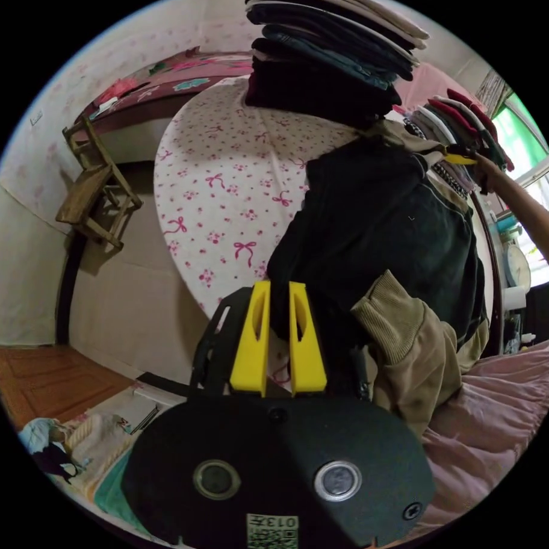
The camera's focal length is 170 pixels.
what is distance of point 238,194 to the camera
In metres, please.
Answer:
0.224 m.
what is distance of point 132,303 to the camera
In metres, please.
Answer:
0.915 m.
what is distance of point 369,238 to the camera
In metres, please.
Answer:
0.225 m.
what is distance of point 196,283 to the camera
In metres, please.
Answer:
0.189 m.
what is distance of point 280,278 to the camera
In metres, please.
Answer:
0.187 m.
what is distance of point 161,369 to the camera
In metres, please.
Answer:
0.862 m.
